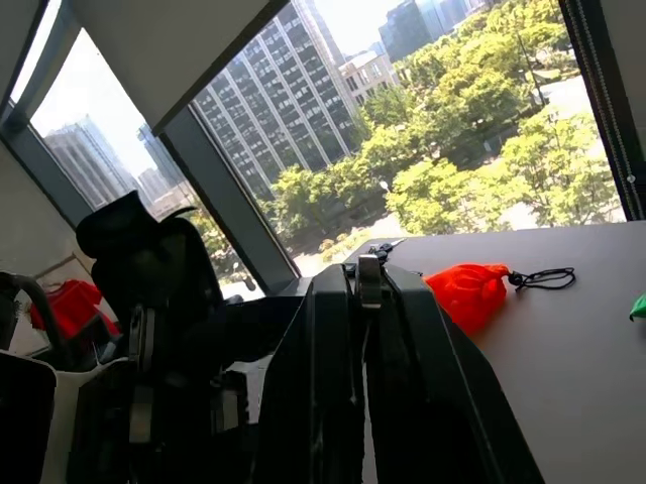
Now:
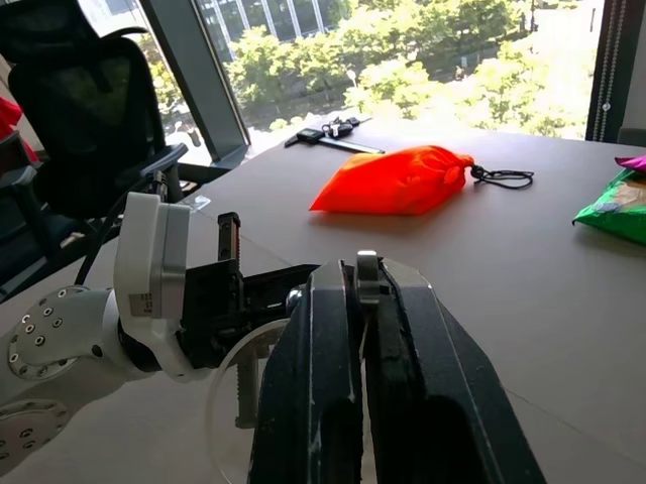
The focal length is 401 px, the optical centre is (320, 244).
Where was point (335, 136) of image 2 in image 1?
hidden
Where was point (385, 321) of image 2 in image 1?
on the gripper
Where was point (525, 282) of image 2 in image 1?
[597, 398]
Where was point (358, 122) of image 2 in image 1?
[391, 247]
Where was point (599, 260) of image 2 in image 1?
out of view
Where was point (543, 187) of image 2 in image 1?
[587, 281]
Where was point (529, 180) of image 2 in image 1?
[572, 277]
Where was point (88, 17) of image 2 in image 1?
[148, 210]
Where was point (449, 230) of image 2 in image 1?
[502, 347]
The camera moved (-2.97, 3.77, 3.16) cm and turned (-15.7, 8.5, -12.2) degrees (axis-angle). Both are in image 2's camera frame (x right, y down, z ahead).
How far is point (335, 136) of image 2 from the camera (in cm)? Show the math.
Same point in image 1: hidden, so can't triangulate
Depth by eye ≈ 77.1 cm
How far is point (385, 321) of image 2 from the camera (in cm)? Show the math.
Same point in image 1: it moves with the camera, so can't triangulate
Depth by eye ≈ 7.1 cm
